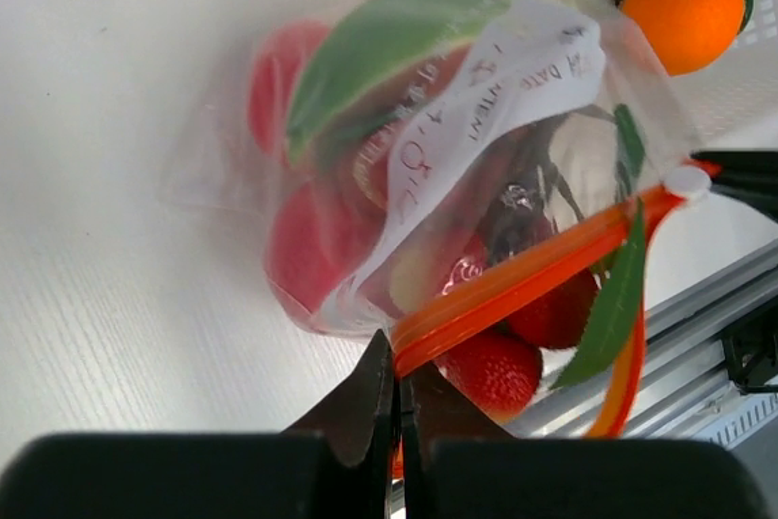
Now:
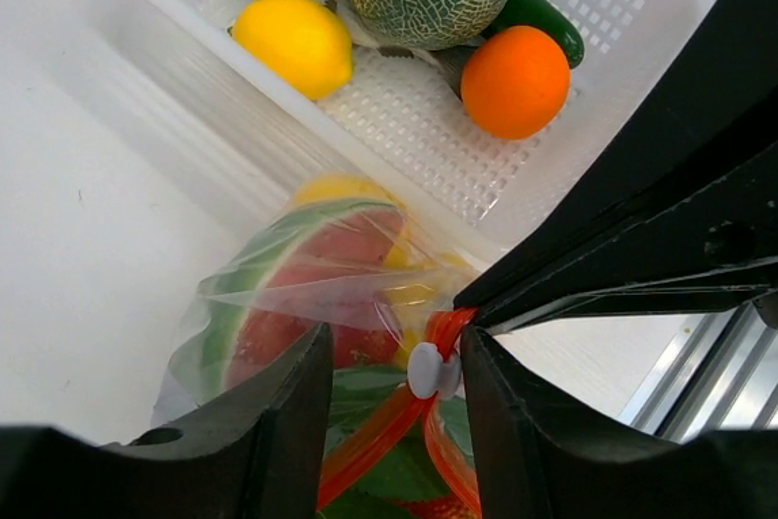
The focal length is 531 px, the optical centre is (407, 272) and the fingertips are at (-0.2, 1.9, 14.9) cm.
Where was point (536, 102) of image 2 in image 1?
[697, 50]
